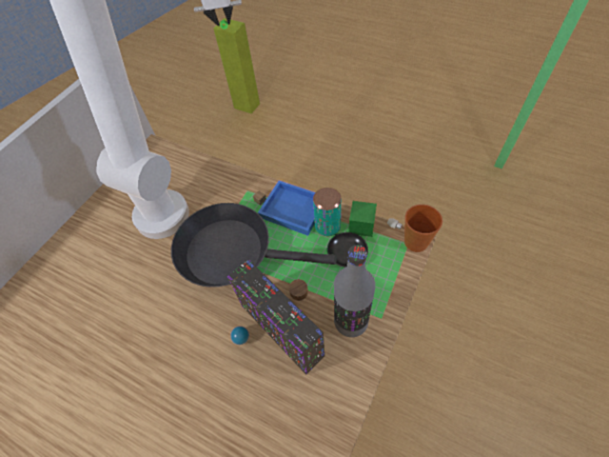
The estimated depth of the box located at (278,316) from the camera is 753 millimetres.
Measured from the camera, the bowl located at (343,246) is 998 millimetres away.
The image puts the cylinder located at (298,289) at a depth of 919 millimetres.
